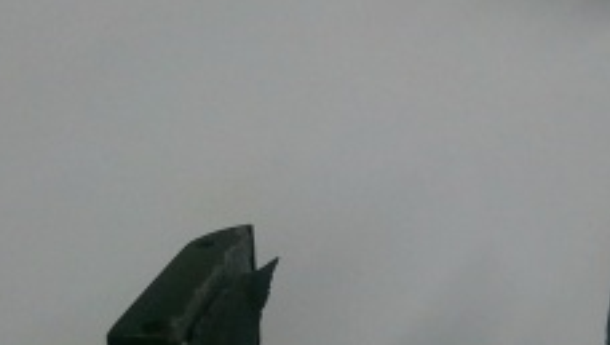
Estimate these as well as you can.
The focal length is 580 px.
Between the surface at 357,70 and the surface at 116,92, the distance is ten centimetres.
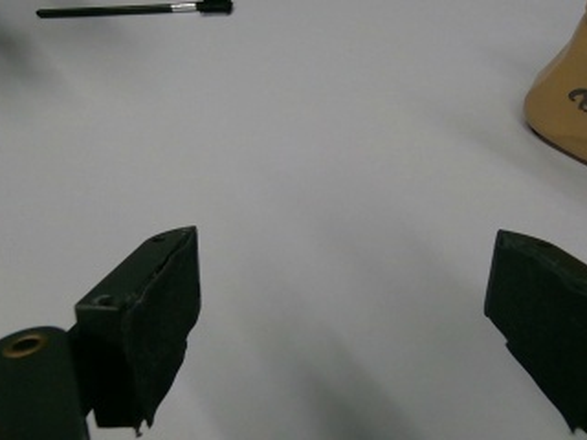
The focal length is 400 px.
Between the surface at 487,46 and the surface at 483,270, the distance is eighteen centimetres.
